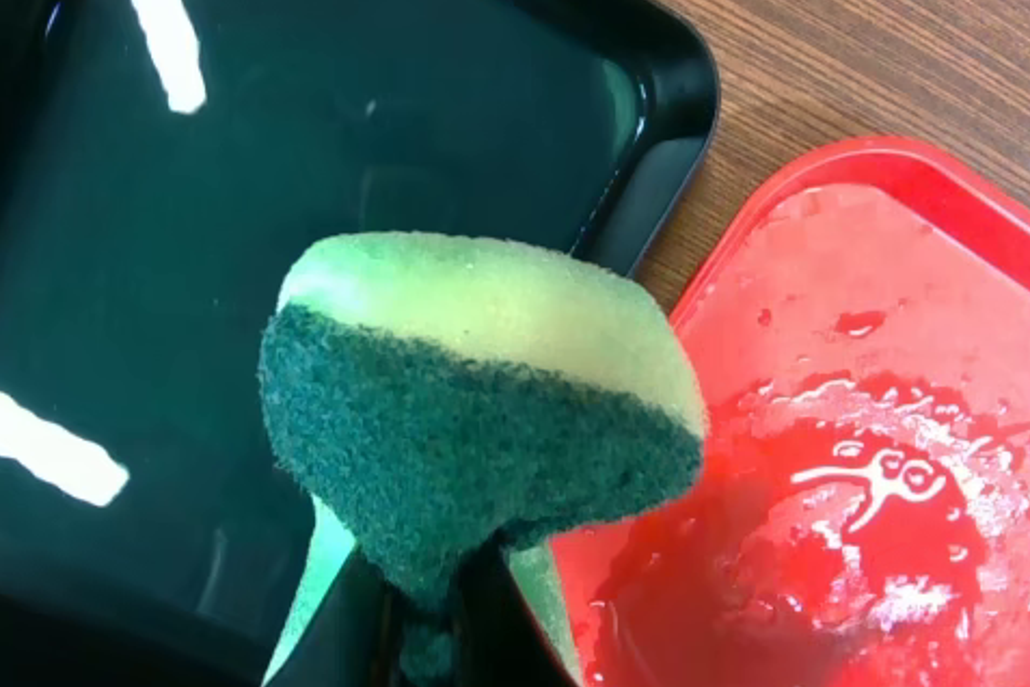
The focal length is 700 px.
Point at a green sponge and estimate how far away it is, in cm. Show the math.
Location: (478, 381)
Endpoints: (276, 454), (699, 448)
Size in the image = √((699 − 276)² + (454 − 448)²) = 423 px
Physical size ≈ 4.9 cm
Distance = focal length × physical size ÷ size in the image = 700 × 4.9 ÷ 423 = 8.1 cm
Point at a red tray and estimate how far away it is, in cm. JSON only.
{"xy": [882, 558], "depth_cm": 26.1}
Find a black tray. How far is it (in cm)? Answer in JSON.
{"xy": [458, 91], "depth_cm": 21.4}
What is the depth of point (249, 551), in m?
0.25
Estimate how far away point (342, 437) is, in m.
0.08
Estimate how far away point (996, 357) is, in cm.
24.4
